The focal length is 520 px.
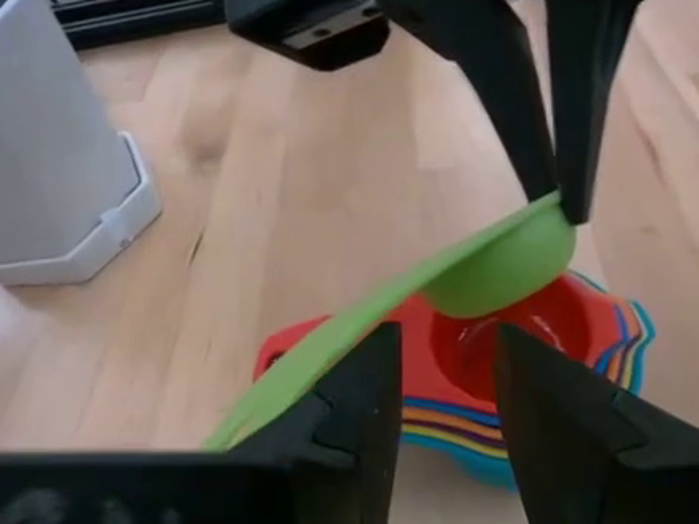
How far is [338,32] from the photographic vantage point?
7.86 inches

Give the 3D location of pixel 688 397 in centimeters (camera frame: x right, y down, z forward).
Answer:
(14.8, 5.9, 21.1)

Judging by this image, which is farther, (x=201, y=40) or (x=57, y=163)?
(x=201, y=40)

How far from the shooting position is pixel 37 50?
287 mm

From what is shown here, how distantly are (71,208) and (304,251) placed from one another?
139 mm

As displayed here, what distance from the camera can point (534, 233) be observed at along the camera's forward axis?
135 mm

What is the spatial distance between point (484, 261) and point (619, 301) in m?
0.079

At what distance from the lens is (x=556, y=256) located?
0.139m

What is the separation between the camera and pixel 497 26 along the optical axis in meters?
0.136

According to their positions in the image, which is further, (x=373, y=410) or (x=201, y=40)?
(x=201, y=40)

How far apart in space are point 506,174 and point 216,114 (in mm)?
244

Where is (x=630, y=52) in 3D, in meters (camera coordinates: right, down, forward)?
(0.201, -0.151, 0.353)

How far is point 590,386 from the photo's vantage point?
72mm

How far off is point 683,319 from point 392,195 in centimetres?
17.7

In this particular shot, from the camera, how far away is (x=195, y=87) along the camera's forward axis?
466mm

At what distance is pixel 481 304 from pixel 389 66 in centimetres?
31.9

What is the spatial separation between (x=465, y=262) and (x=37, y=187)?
0.267 meters

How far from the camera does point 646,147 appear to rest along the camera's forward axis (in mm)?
299

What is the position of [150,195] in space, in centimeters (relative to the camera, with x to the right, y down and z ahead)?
(-13.3, -4.5, 36.5)

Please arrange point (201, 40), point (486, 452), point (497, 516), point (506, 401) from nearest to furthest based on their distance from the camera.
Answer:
point (506, 401) < point (486, 452) < point (497, 516) < point (201, 40)

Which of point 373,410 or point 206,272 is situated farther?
point 206,272

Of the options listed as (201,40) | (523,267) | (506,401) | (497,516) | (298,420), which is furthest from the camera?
(201,40)

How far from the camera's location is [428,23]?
144 millimetres
